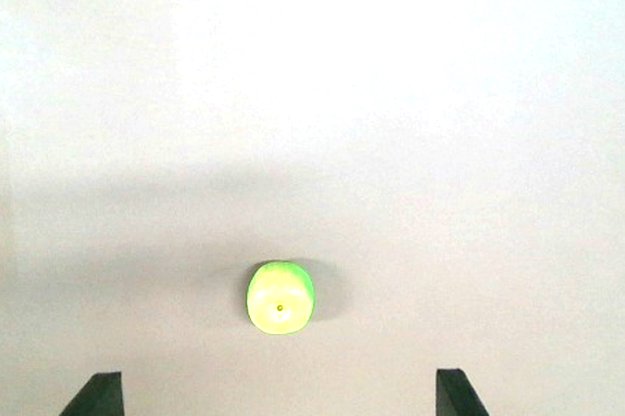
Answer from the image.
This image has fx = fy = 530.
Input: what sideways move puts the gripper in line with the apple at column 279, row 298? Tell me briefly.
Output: Roughly 2.5 cm to the left.
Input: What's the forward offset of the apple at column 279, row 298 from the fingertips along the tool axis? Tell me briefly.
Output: Close to 41.9 cm.
